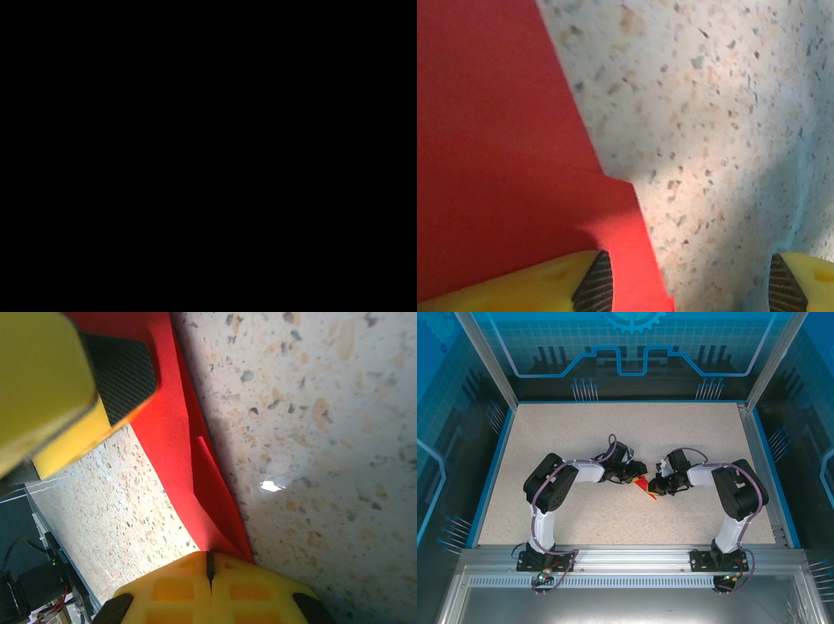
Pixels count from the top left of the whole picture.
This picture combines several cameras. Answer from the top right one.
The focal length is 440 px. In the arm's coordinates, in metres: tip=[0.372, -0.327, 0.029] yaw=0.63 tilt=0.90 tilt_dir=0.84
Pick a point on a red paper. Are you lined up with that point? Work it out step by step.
Red paper: at (434, 123)
Where the gripper would land if it went straight down: (634, 243)
Gap right in the picture ≈ -0.038 m
Gap up in the picture ≈ 0.041 m
Picture right, in the arm's axes = (cos(yaw), sin(yaw)) = (cos(0.63), sin(0.63)) = (0.808, 0.589)
Picture up, in the arm's axes = (-sin(yaw), cos(yaw)) = (-0.589, 0.808)
Move = gap right × picture right + gap up × picture up = -0.038 × (0.808, 0.589) + 0.041 × (-0.589, 0.808) = (-0.055, 0.011) m
New position = tip + move = (0.372, -0.327) + (-0.055, 0.011) = (0.317, -0.316) m
Length of the move = √((-0.055)² + 0.011²) = 0.056 m
Lined up (within 0.02 m)? 0.056 ≥ 0.02, so no
